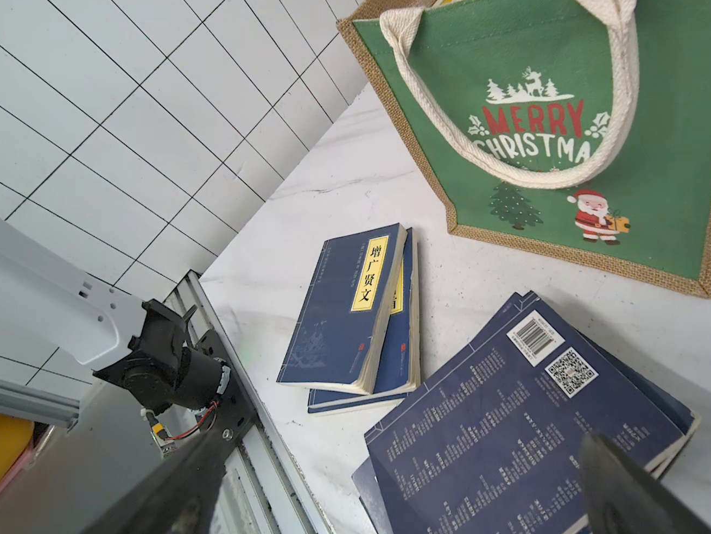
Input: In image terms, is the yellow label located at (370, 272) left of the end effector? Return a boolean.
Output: True
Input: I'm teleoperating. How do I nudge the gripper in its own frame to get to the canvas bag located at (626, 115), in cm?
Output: 12.2 cm to the right, 5.7 cm up, 14.5 cm forward
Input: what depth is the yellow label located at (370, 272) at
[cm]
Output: 42.7 cm
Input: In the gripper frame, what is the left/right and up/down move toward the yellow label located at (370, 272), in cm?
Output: 3.7 cm to the left, 13.1 cm down
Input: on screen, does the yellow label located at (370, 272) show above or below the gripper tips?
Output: Above
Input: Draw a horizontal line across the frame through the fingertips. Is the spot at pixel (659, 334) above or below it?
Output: Above
